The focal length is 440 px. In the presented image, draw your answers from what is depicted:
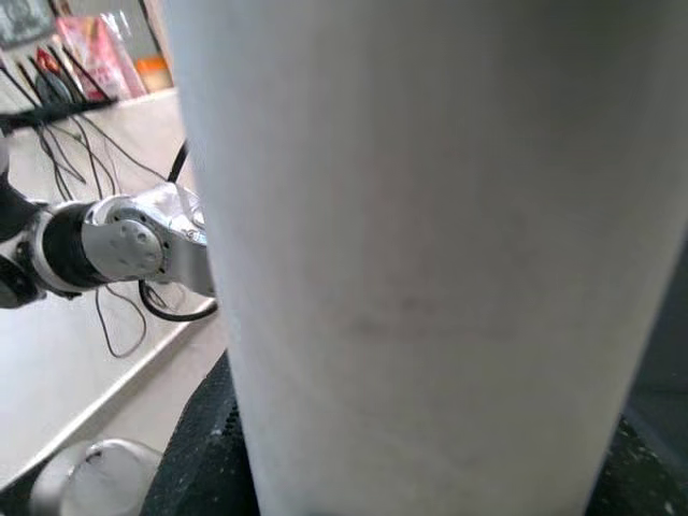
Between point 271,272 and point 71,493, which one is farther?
point 71,493

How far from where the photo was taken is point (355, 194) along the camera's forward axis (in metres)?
0.044

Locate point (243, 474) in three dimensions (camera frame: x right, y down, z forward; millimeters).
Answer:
(-15, 32, 63)

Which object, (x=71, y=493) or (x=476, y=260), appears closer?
(x=476, y=260)

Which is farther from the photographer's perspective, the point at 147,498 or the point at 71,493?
the point at 71,493

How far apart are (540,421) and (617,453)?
2.2cm

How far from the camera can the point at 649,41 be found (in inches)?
1.52

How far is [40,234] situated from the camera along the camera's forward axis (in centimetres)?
30.4

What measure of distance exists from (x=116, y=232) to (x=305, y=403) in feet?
0.982

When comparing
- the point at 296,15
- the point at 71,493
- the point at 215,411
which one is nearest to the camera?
the point at 296,15

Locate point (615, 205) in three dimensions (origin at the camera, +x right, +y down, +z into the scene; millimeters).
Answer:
(27, -5, 44)

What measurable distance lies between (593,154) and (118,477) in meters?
0.418

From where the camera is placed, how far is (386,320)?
48mm

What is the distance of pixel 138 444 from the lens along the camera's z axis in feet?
1.237

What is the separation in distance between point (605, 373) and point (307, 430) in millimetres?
38

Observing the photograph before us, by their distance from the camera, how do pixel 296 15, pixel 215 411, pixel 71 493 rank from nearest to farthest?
pixel 296 15 < pixel 215 411 < pixel 71 493

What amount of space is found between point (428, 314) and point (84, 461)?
1.357ft

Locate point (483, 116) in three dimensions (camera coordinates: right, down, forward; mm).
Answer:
(13, -13, 40)

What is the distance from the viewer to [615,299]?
49 mm

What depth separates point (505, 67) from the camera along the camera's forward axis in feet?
0.126

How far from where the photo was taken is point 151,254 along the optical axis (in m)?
0.313

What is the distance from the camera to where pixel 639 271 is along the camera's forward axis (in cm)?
4.8
